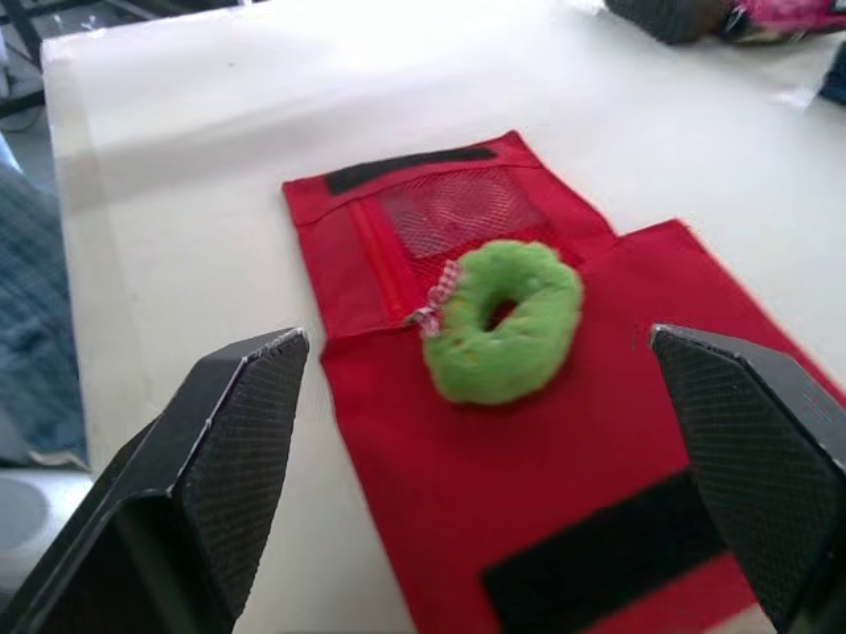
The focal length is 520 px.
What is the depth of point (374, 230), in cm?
31.9
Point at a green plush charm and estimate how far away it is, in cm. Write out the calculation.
Location: (483, 362)
Endpoints: (446, 300), (566, 354)
Size in pixels = sqrt((566 - 446)^2 + (354 - 300)^2) = 132 px
Real size ≈ 5.3 cm
Distance = focal length * real size / size in pixels = 520 * 5.3 / 132 = 20.9 cm
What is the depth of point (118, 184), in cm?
38.1
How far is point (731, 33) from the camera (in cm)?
50.3
